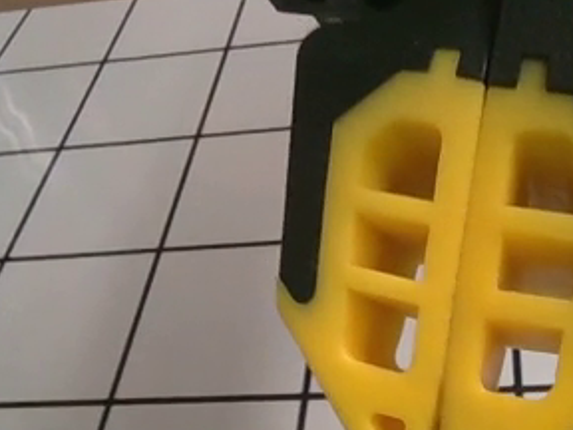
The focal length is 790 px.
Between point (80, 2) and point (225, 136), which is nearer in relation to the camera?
point (225, 136)

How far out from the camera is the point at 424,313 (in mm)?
105

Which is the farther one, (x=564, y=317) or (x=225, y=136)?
(x=225, y=136)

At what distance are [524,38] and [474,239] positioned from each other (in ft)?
0.087

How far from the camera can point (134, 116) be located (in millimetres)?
569

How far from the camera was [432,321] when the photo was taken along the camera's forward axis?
104 mm

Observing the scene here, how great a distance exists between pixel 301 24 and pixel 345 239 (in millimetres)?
515

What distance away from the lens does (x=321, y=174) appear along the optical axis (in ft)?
0.359

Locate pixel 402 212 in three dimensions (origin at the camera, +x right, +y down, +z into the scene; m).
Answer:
(0.016, 0.000, 0.105)

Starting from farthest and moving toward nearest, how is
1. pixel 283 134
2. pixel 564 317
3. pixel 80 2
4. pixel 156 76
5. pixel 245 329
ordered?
1. pixel 80 2
2. pixel 156 76
3. pixel 283 134
4. pixel 245 329
5. pixel 564 317

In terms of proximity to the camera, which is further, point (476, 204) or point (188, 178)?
point (188, 178)

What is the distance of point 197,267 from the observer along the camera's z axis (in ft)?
1.476

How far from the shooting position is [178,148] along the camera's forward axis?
1.744 ft

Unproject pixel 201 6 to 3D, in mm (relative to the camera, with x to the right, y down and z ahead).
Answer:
(-66, -168, 655)

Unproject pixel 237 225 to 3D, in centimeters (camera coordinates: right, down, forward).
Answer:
(-2.7, 0.7, 46.5)

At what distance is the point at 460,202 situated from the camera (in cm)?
10.1

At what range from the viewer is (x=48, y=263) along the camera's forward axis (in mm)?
484

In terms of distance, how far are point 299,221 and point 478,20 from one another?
0.037 m

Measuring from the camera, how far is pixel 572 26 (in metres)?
0.095

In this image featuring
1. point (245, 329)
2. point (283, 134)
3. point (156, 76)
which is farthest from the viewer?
point (156, 76)

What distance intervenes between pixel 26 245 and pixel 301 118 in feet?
1.385

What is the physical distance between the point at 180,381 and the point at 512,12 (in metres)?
0.329

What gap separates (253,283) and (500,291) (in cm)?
33.4
